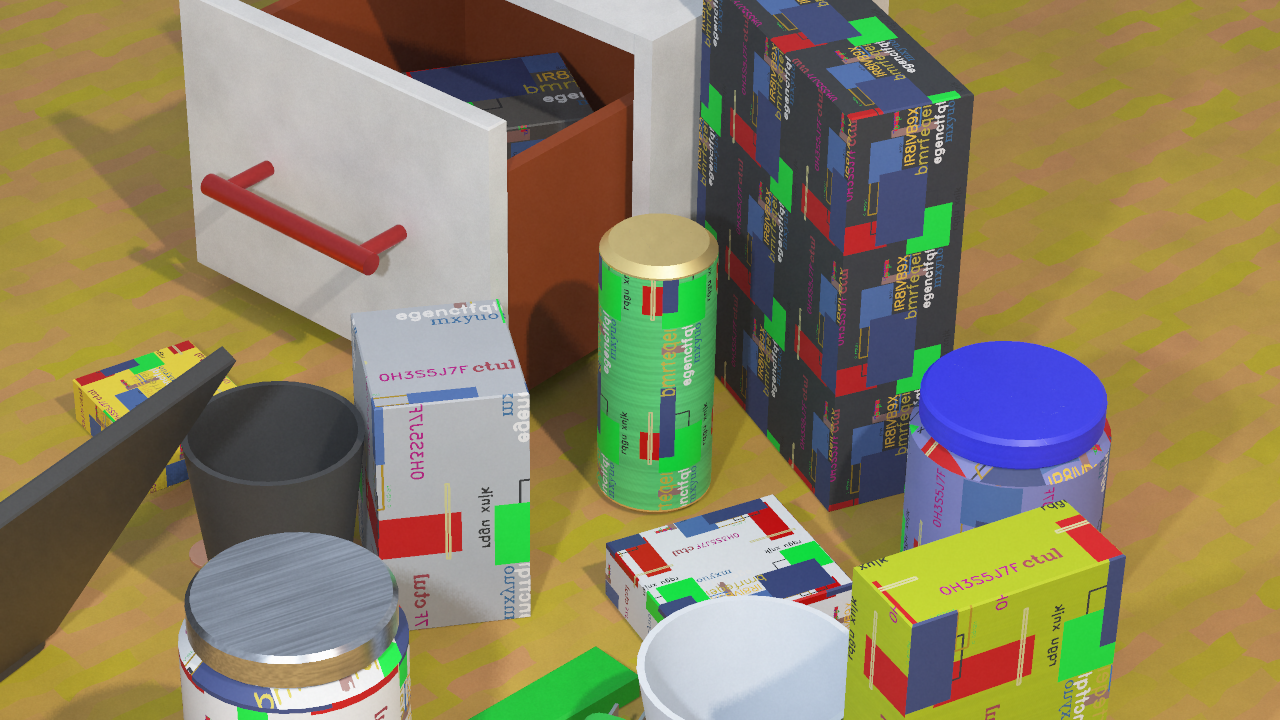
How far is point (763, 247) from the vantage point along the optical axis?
1.50 m

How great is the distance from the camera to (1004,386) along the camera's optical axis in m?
1.39

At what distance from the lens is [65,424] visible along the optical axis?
1551mm

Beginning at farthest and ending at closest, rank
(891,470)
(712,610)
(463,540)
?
(891,470), (463,540), (712,610)

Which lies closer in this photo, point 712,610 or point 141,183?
point 712,610

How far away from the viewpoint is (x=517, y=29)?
5.588ft

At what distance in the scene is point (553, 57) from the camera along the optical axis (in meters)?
1.67

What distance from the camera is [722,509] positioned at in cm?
145.2

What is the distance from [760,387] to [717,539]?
5.15 inches

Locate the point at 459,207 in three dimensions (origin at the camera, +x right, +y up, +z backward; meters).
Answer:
(-0.083, 0.070, -1.493)

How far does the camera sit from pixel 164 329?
5.318ft

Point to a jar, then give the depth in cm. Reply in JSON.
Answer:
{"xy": [294, 634], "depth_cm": 117.4}

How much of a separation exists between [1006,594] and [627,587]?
28.6cm

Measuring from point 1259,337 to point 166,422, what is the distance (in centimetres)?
62.5

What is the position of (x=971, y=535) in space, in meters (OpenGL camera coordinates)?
(0.122, -0.064, -1.198)

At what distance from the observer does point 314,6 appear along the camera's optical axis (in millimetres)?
1631

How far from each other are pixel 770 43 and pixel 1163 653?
0.32 m

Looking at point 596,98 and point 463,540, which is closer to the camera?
point 463,540
